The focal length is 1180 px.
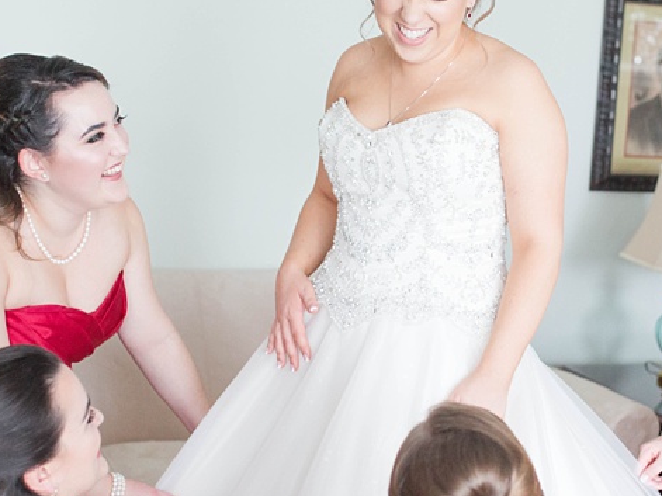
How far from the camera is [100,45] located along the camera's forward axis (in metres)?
3.43

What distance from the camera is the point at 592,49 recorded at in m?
3.88

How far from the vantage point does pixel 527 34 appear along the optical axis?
3.81 meters

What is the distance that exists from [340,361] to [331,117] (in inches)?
16.7

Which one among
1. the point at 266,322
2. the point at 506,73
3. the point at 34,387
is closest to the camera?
the point at 34,387

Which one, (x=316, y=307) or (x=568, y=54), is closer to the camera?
(x=316, y=307)

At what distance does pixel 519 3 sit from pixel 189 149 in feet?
3.81

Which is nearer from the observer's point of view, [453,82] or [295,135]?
[453,82]

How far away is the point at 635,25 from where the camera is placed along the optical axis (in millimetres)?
3909

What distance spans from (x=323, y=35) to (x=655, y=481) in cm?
209

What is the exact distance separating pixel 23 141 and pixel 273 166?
68.8 inches

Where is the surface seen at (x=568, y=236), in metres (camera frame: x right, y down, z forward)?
(0.82, -0.04, 4.03)

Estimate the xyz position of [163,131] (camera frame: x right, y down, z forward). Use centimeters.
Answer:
(-49, -34, 352)

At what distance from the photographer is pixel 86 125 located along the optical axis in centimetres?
195

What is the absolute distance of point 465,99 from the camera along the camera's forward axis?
1.85 m

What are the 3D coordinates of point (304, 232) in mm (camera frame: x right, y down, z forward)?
(-49, -28, 2210)

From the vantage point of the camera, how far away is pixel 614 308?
4.13m

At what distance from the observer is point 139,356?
90.4 inches

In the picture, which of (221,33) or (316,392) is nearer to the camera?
(316,392)

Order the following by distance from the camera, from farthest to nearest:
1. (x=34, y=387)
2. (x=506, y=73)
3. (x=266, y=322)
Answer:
(x=266, y=322) > (x=506, y=73) > (x=34, y=387)

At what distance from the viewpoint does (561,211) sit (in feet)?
6.00

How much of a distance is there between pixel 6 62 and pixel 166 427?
1.65m

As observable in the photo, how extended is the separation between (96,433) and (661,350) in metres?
2.74
